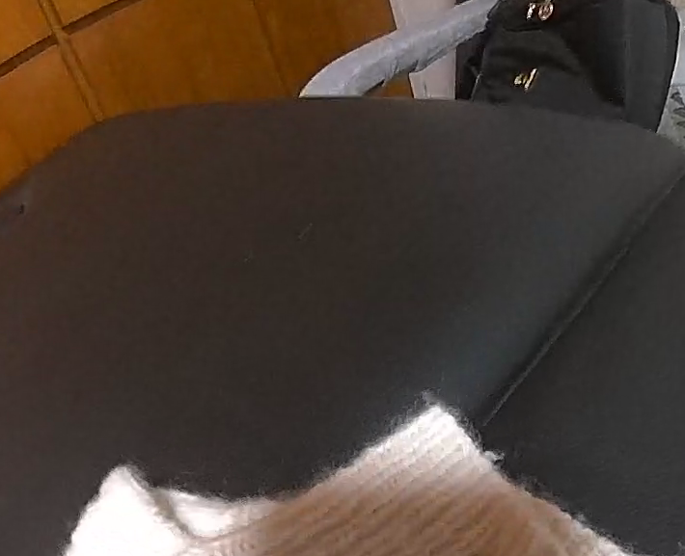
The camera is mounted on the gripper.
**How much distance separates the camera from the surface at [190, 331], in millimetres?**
276 millimetres

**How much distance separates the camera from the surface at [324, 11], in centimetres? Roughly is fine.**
122 centimetres

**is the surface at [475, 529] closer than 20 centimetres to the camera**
yep

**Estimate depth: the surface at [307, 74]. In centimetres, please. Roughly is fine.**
123 centimetres

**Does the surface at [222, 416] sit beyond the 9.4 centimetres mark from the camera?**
yep

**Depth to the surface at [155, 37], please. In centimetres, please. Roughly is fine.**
96 centimetres

